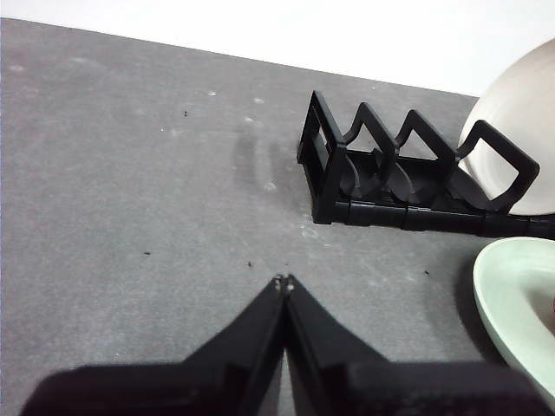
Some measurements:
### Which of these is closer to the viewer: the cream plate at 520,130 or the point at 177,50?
The cream plate at 520,130.

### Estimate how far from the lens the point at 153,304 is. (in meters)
0.249 m.

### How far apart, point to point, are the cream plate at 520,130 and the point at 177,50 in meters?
0.529 m.

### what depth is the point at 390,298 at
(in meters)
0.293 m.

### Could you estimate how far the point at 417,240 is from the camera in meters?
0.359 m.

